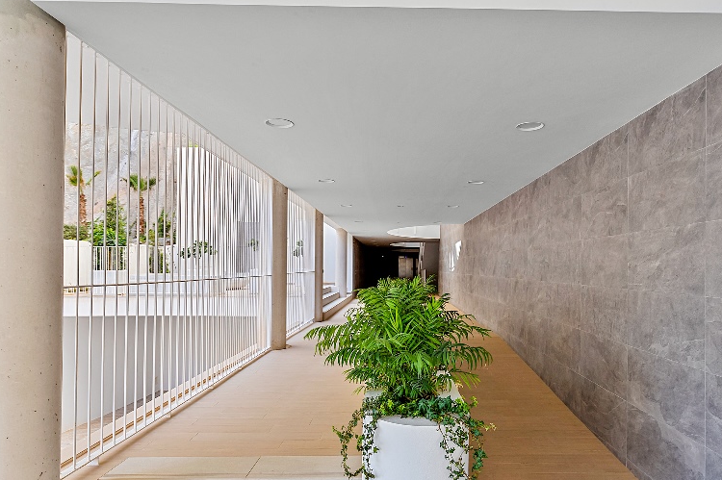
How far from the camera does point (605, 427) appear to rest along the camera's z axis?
3.71m

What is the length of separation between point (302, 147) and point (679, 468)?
143 inches

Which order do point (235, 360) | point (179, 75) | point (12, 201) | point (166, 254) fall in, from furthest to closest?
point (235, 360), point (166, 254), point (179, 75), point (12, 201)

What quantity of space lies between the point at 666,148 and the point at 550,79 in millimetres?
927

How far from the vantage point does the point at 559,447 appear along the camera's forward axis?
12.3ft

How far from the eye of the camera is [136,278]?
4.04 m

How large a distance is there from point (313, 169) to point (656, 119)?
11.0 feet

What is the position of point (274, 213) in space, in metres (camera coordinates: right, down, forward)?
(-1.20, -0.38, 7.26)

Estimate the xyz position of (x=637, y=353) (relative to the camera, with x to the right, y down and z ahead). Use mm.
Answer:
(1879, 770, 3212)

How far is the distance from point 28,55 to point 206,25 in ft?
2.53

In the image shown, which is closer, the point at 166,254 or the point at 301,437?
the point at 301,437

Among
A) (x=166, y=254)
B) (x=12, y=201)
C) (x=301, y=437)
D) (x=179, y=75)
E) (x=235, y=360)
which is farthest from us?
(x=235, y=360)

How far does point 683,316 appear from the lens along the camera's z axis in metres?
2.71

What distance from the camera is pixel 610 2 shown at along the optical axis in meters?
2.02

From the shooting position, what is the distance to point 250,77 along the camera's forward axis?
9.44ft

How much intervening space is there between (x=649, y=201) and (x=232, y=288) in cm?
448

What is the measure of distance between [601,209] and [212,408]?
147 inches

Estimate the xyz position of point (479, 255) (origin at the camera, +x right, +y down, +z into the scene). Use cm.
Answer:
(251, 33, 1028)

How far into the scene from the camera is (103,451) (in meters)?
3.37

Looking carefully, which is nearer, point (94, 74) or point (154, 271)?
point (94, 74)

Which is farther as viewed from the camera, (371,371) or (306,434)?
(306,434)

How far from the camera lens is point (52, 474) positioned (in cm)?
240

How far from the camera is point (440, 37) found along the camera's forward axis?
7.60ft
